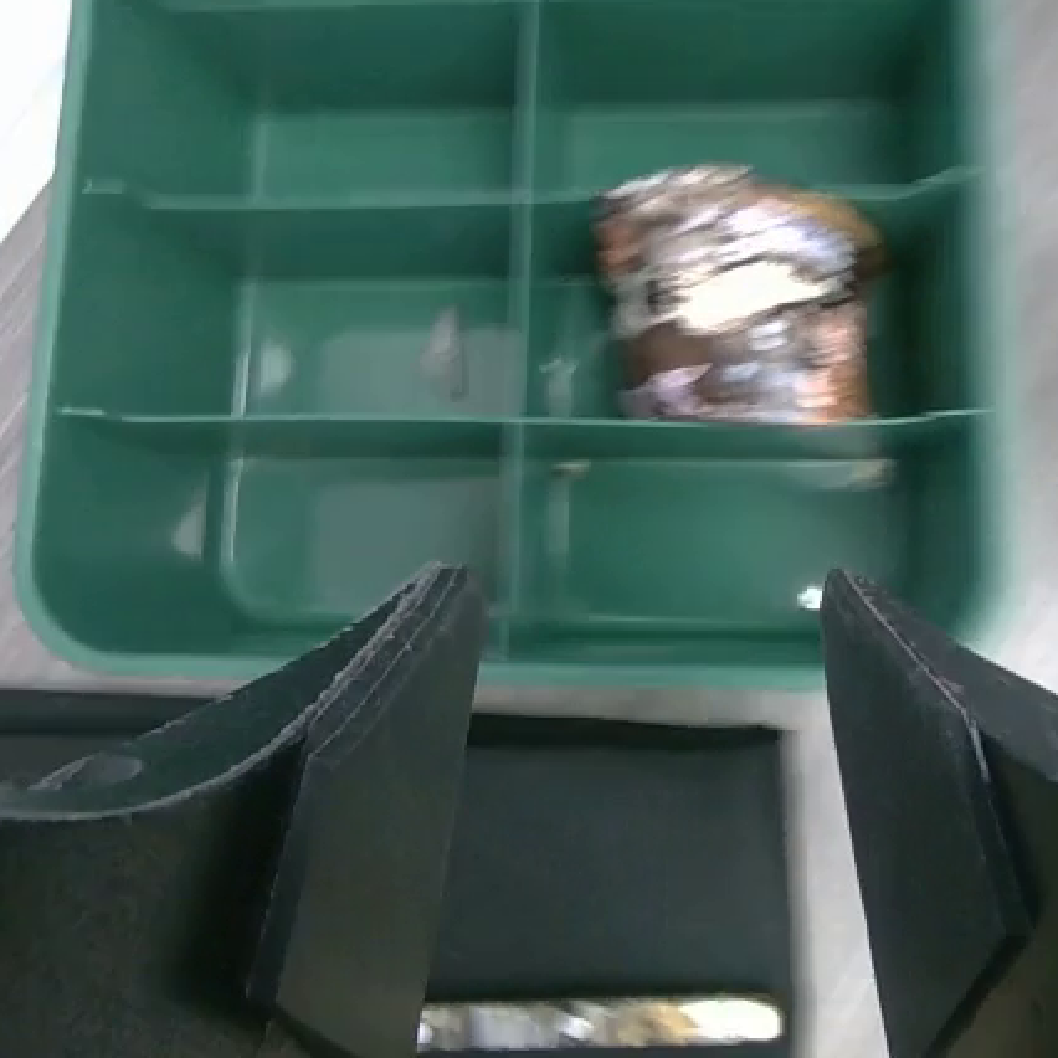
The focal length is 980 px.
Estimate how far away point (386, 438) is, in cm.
27.0
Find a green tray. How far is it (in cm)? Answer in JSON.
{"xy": [361, 88], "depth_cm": 31.1}
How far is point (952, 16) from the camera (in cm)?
24.9
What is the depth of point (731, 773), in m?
0.288
